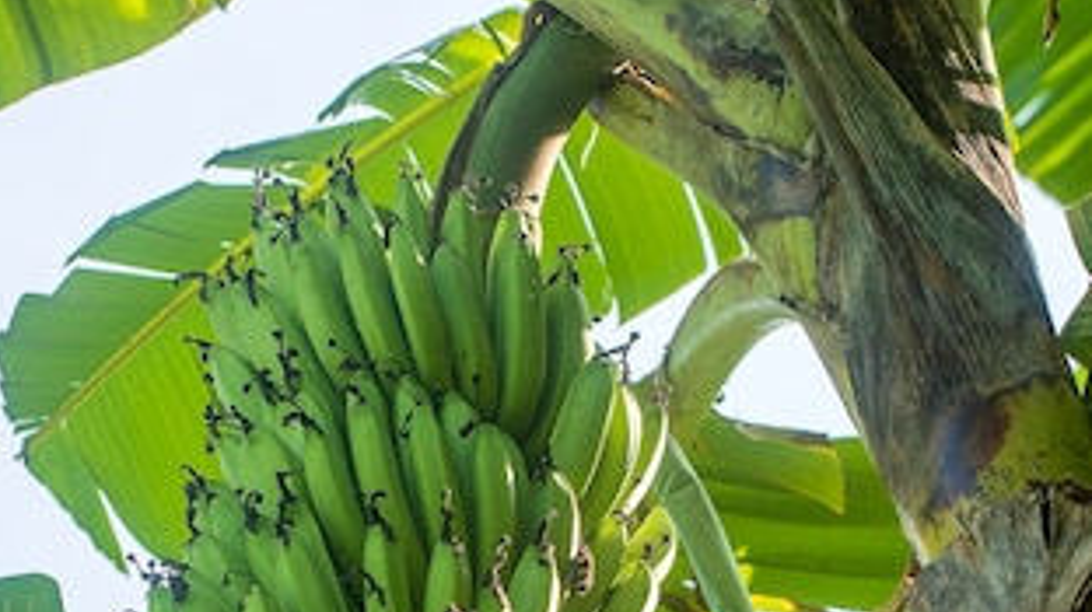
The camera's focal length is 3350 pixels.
Operator: is the green banana seen at x=516, y=319 over 0.08 m wide
Return a boolean.
Robot: False
Operator: Find the distance between the green banana seen at x=516, y=319 and the camera. Use metres. A rough figure will do.
Robot: Close to 2.2 m.
Operator: Camera-to-banana bunch range? Use metres. A rough figure will do.
Robot: Roughly 2.1 m from the viewpoint.
